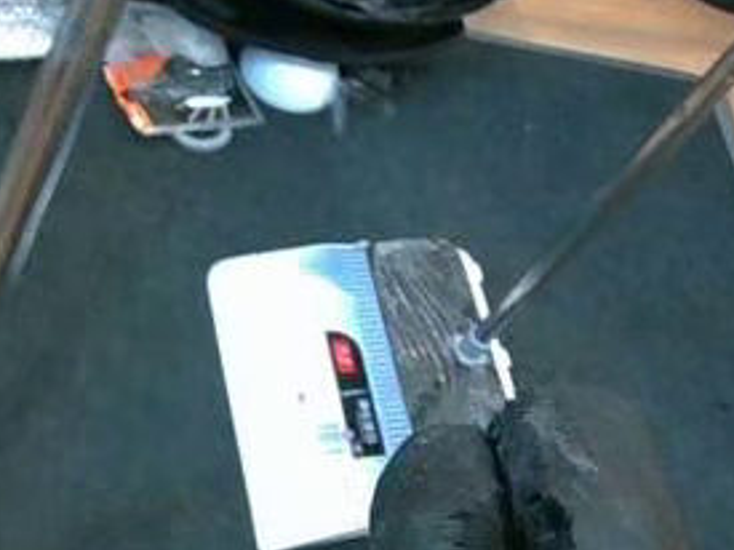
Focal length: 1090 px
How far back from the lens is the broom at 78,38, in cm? 44.2 centimeters
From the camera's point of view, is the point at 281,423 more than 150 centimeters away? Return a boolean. False
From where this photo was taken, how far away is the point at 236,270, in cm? 94.8 centimeters
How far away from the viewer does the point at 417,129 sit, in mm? 1118 millimeters
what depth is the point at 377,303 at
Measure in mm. 908 millimeters
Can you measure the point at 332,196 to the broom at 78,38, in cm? 60.3 centimeters
